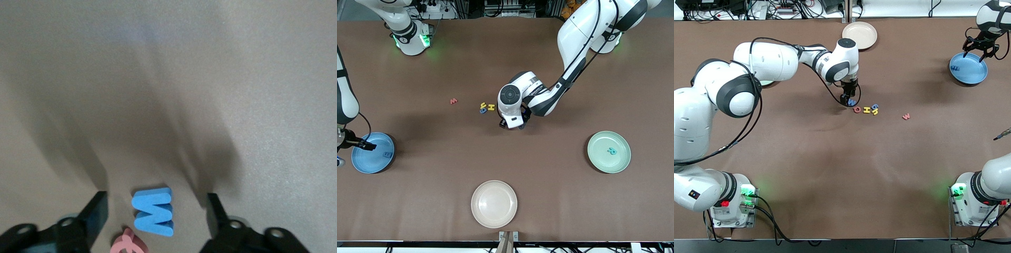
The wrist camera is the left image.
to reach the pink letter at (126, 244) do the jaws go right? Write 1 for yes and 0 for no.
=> 0
